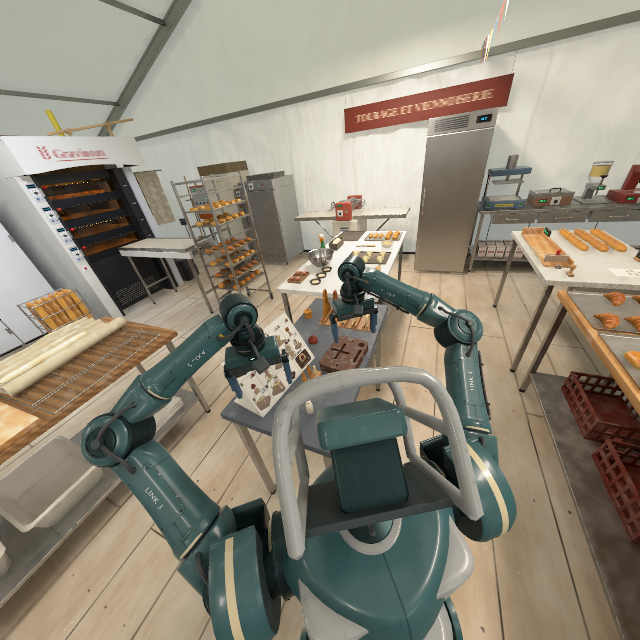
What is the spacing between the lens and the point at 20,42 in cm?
349.4

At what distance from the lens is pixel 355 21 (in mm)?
3429

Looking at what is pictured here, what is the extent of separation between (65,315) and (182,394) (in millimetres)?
2314

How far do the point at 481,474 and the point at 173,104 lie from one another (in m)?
7.38

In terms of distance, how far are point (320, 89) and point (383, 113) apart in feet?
3.73

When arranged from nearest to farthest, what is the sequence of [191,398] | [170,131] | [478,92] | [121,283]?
[191,398], [478,92], [121,283], [170,131]

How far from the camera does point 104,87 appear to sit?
4871 mm

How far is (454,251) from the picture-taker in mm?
3680

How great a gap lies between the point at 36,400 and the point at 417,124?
5251 millimetres

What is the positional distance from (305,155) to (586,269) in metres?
4.55

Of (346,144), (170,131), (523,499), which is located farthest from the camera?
(170,131)

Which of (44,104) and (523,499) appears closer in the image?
(523,499)

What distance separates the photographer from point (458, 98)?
11.167ft

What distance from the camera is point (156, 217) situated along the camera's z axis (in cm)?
433.3

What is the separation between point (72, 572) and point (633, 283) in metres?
3.73

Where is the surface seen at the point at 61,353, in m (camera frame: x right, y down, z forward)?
(-1.603, 0.208, 1.524)

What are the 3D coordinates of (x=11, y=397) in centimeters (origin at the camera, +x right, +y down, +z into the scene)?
(-170.8, 42.9, 136.1)

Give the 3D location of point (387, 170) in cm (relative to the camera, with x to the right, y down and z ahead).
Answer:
(118.2, -261.7, 430.2)

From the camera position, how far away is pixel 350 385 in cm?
25.9

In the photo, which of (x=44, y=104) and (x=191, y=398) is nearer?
(x=191, y=398)

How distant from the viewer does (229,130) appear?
16.244 ft

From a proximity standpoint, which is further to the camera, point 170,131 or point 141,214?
point 170,131

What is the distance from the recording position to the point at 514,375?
2143 mm
